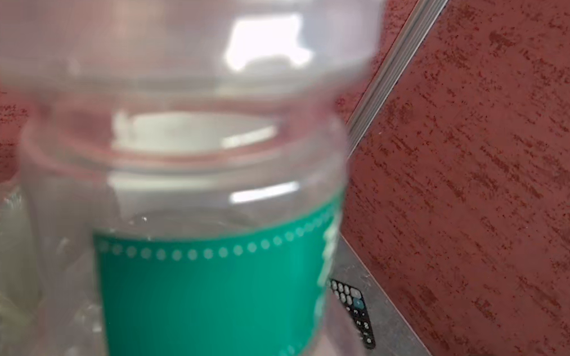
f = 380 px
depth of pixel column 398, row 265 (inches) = 35.2
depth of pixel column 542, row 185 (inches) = 27.6
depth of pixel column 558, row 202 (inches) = 26.9
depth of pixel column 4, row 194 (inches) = 10.9
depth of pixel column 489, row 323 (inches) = 29.9
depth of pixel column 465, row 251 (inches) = 31.1
